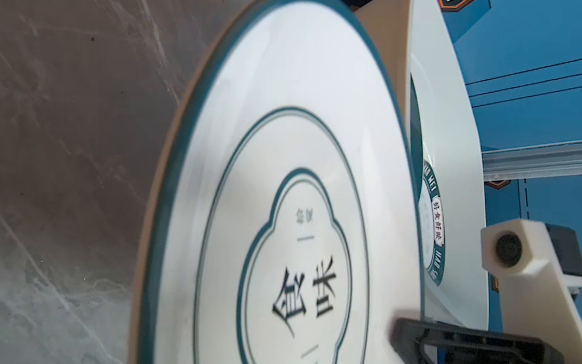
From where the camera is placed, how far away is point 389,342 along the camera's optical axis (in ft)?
0.719

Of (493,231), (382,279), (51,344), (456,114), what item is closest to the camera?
(51,344)

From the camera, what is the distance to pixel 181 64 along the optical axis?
246 mm

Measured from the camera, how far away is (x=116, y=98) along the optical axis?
200 millimetres

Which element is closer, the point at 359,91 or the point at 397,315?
the point at 359,91

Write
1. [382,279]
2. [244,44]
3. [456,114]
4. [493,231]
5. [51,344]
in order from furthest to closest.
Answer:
[456,114], [493,231], [382,279], [51,344], [244,44]

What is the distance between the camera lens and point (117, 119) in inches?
7.89

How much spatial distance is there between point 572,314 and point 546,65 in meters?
0.469

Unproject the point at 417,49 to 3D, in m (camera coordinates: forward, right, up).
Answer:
(0.556, 0.162, 0.165)

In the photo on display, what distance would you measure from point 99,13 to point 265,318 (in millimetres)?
168

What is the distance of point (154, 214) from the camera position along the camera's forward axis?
0.069 m

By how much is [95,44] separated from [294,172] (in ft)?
0.420

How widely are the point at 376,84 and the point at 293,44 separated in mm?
74

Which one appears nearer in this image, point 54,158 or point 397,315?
point 54,158

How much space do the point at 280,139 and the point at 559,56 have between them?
59.7 cm

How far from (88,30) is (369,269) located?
0.602 feet

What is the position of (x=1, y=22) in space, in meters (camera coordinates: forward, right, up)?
(0.153, -0.123, 0.064)

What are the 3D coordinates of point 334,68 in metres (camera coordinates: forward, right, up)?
(0.159, 0.015, 0.042)

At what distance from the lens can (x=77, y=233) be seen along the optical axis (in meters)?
0.176

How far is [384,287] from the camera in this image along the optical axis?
22.0cm

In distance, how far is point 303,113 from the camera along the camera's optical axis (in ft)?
0.487

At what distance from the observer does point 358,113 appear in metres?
0.189

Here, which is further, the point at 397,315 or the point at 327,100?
the point at 397,315
